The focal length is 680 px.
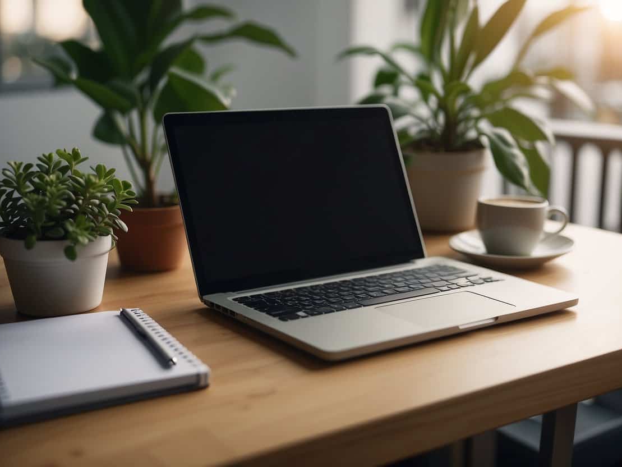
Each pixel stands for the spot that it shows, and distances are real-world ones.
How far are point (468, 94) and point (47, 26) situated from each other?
5.15 ft

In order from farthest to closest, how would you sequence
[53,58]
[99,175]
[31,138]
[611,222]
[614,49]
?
1. [614,49]
2. [611,222]
3. [31,138]
4. [53,58]
5. [99,175]

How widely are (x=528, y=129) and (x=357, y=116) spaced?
1.10ft

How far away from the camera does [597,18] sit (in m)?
6.00

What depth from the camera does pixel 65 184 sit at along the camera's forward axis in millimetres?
767

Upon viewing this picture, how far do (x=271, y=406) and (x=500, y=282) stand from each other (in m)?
0.43

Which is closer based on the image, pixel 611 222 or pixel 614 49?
pixel 611 222

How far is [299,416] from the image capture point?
1.84 ft

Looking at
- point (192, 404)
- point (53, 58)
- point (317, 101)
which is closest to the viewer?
point (192, 404)

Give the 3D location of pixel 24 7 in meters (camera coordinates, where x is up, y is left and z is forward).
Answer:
(0.72, 0.91, 2.18)

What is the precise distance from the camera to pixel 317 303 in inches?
31.1

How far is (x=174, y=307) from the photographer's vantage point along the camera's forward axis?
0.85 metres

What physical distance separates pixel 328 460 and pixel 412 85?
0.89 metres

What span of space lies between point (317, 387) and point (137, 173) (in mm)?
1951

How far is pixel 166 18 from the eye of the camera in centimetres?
109

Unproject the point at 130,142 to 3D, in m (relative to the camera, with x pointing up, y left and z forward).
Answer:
(0.14, 0.29, 1.08)

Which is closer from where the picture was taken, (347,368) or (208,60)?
(347,368)

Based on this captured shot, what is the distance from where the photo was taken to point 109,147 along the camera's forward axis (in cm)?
241

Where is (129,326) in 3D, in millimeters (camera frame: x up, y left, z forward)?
(-100, 195, 733)

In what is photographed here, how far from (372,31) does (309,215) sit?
1891 millimetres

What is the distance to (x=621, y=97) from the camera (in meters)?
5.94

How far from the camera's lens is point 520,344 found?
2.35 feet

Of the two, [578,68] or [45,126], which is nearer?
[45,126]
